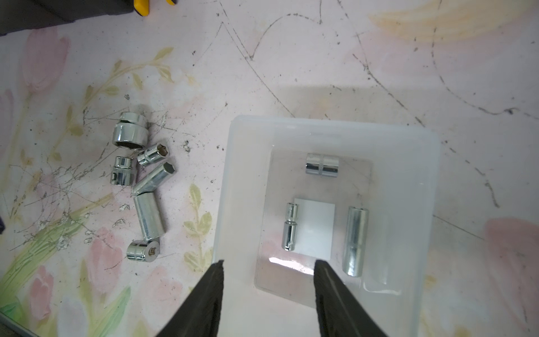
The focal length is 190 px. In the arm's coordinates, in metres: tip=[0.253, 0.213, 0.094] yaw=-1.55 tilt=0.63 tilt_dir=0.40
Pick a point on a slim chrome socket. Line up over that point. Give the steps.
Slim chrome socket: pixel (289, 232)
Spot straight below the gripper: (291, 234)
Offset right in the image: about -0.002 m
Offset up in the image: about 0.002 m
Image right, in the arm's axes = (cos(yaw), sin(yaw)) = (cos(-1.55), sin(-1.55)) = (0.021, -1.000)
Image up, in the arm's axes = (-sin(yaw), cos(yaw)) = (1.000, 0.021)
Move = offset right * image right + offset up * image up = -0.002 * (0.021, -1.000) + 0.002 * (1.000, 0.021) = (0.002, 0.002) m
New position = tip + move = (0.253, 0.213) + (0.002, 0.002) = (0.255, 0.215) m
Distance to move = sqrt(0.002^2 + 0.002^2) = 0.003 m
Lined up to begin with (within 0.02 m)? 0.003 < 0.02, so yes
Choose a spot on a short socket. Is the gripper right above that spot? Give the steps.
Short socket: pixel (156, 152)
Spot straight below the gripper: (291, 234)
Offset right in the image: about -0.143 m
Offset up in the image: about 0.074 m
Image right, in the arm's axes = (cos(yaw), sin(yaw)) = (cos(-1.55), sin(-1.55)) = (0.021, -1.000)
Image up, in the arm's axes = (-sin(yaw), cos(yaw)) = (1.000, 0.021)
Move = offset right * image right + offset up * image up = -0.143 * (0.021, -1.000) + 0.074 * (1.000, 0.021) = (0.071, 0.145) m
New position = tip + move = (0.253, 0.213) + (0.071, 0.145) = (0.324, 0.358) m
Distance to move = sqrt(0.071^2 + 0.145^2) = 0.161 m
Lined up (within 0.02 m)? 0.161 >= 0.02, so no
